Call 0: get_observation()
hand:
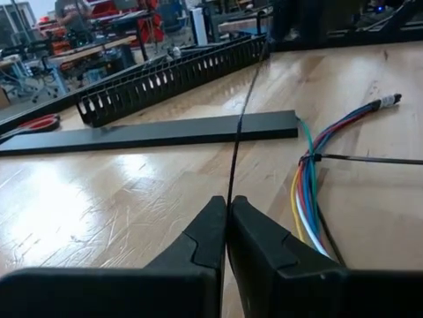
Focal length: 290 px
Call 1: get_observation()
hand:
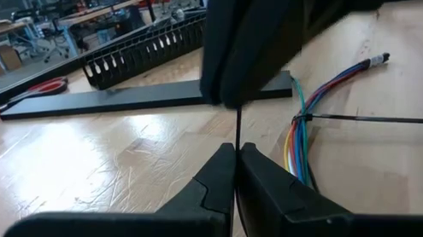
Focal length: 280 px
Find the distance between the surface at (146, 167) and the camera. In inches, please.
9.0 inches
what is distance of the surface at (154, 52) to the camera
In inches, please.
17.9 inches
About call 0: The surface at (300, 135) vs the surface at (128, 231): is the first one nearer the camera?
no
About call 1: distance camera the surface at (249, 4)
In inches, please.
3.3 inches
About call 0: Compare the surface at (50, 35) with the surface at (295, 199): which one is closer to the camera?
the surface at (295, 199)
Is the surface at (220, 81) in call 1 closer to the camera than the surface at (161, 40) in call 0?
yes
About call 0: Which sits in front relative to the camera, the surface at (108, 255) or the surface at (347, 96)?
the surface at (108, 255)
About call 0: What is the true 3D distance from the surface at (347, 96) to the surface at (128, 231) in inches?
11.7 inches
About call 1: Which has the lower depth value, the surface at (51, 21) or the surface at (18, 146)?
the surface at (18, 146)
